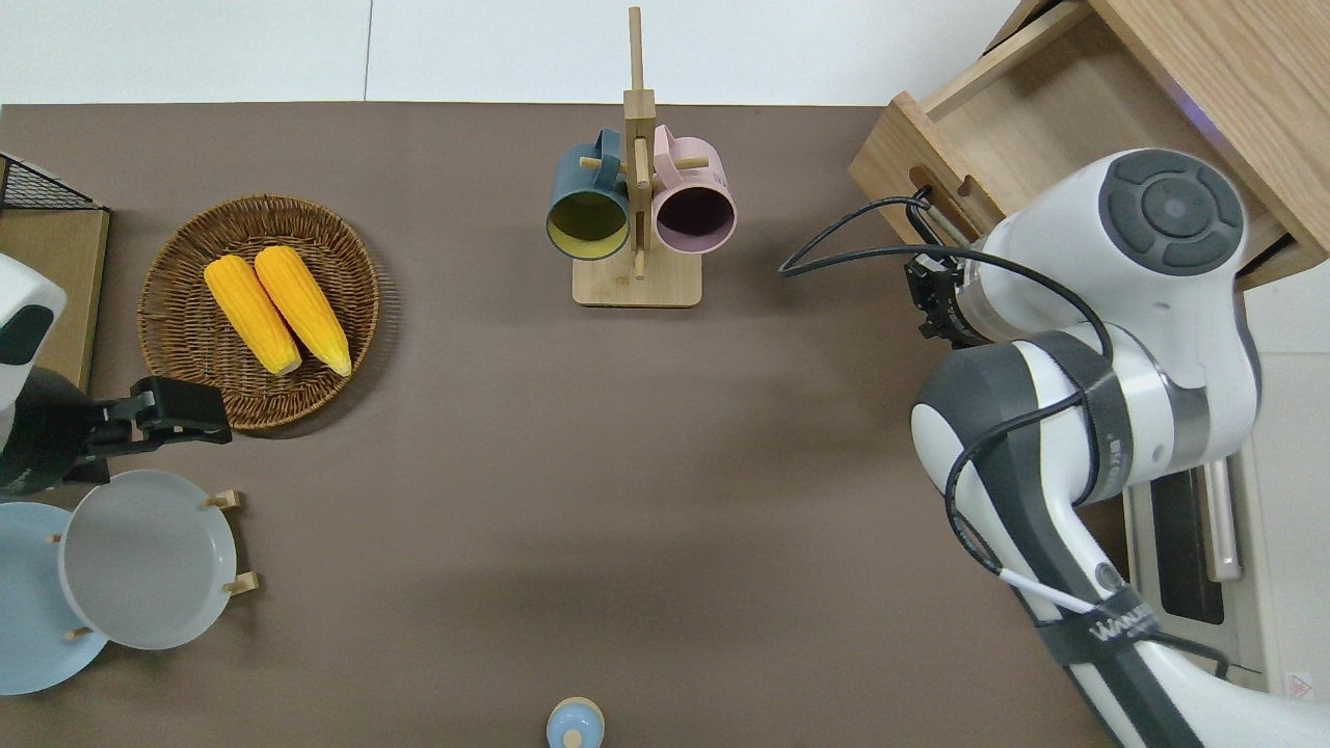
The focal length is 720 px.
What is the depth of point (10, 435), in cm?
36.4
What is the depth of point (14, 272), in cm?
34.6
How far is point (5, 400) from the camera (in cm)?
34.5
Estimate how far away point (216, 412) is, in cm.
47.3
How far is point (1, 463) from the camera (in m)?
0.36
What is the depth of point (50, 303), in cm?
35.4
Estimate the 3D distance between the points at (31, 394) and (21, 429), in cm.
2.1
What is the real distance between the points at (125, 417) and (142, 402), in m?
0.01
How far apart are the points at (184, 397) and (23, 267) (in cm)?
11.7
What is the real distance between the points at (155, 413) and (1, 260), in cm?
11.0
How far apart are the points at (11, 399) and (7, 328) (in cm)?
3.6
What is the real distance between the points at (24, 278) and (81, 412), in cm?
9.2
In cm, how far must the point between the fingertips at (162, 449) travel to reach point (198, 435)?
6.9
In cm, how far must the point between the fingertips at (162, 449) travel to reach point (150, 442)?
7.9
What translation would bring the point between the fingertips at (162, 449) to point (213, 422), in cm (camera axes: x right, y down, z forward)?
7.1, -2.3, -5.5
